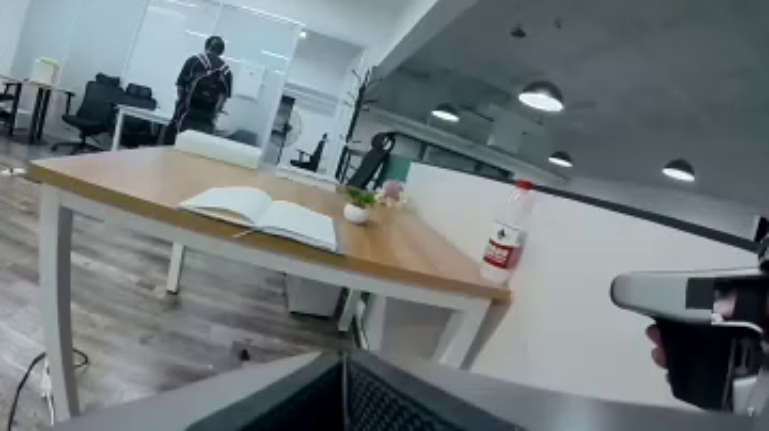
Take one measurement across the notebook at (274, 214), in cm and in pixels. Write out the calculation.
Real size ~ 28.1 cm
Edges: (201, 193), (335, 232)
Size in pixels = sqrt((335 - 201)**2 + (232 - 193)**2) = 140 px
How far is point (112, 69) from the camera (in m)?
3.513
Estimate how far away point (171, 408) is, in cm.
6.6
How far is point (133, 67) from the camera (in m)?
3.583
